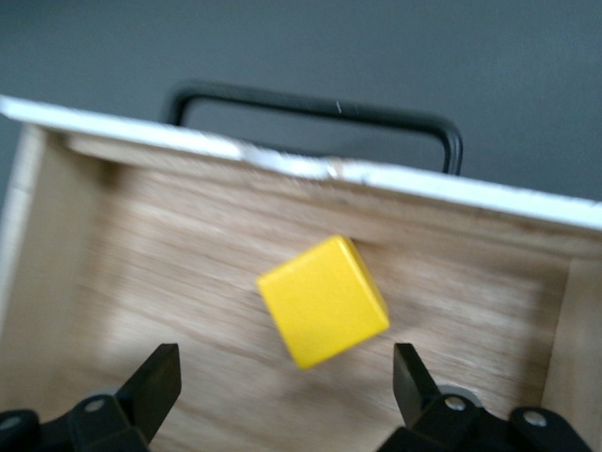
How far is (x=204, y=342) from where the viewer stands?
8.89 inches

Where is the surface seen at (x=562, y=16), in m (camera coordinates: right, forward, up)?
(0.203, 0.283, 0.165)

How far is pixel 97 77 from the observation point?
36.0cm

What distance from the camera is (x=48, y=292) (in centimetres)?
22.0

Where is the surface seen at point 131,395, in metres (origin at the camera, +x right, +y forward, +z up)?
(-0.055, 0.115, -0.053)

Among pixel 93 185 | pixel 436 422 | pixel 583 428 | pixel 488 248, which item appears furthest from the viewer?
pixel 93 185

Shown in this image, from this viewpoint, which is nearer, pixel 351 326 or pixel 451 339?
pixel 351 326

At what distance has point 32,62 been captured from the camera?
0.37 metres

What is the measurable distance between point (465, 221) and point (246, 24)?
0.28 m

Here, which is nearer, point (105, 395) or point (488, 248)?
point (105, 395)

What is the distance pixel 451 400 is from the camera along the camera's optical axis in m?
0.11

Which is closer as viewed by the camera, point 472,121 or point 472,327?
point 472,327

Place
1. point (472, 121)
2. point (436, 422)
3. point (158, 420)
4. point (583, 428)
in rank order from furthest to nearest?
point (472, 121)
point (583, 428)
point (158, 420)
point (436, 422)

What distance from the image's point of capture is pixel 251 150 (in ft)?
0.54

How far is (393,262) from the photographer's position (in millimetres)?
207

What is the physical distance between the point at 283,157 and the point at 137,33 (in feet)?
0.94

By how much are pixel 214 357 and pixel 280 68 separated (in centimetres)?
24.8

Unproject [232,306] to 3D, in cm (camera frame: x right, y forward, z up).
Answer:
(-4.3, 22.3, -4.8)

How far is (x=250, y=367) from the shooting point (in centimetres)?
22.0

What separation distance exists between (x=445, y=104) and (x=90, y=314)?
312 mm

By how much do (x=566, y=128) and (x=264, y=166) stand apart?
26.3 cm

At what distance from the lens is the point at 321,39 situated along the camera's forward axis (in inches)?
12.52

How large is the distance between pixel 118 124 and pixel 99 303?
0.423 feet
